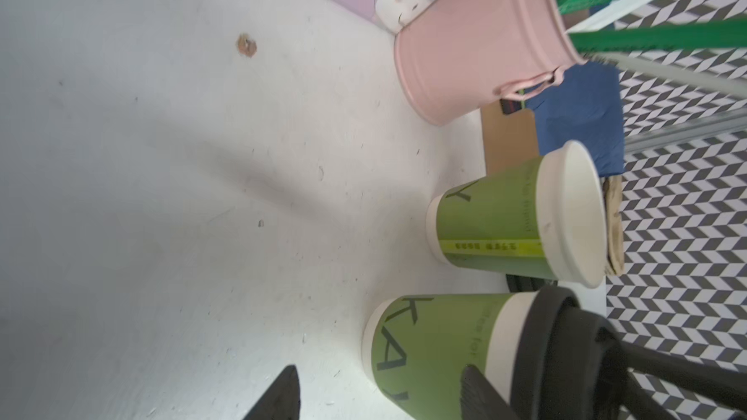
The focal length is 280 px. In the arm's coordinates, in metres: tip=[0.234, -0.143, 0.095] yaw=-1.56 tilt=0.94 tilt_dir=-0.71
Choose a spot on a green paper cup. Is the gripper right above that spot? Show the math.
Green paper cup: at (429, 362)
Going straight down, the gripper lands at: (271, 334)
Gap right in the image ≈ 0.060 m
Gap up in the image ≈ -0.012 m
Image right, in the arm's axes = (cos(yaw), sin(yaw)) = (cos(-1.56), sin(-1.56)) = (0.011, -1.000)
Image up, in the arm's axes = (-sin(yaw), cos(yaw)) = (1.000, 0.011)
Move = gap right × image right + gap up × image up = 0.060 × (0.011, -1.000) + (-0.012) × (1.000, 0.011) = (-0.011, -0.060) m
Goal = tip + move = (0.234, -0.143) + (-0.011, -0.060) = (0.223, -0.203) m
Length of the move = √((-0.011)² + (-0.060)²) = 0.061 m
Lined up (within 0.02 m)? 0.061 ≥ 0.02, so no
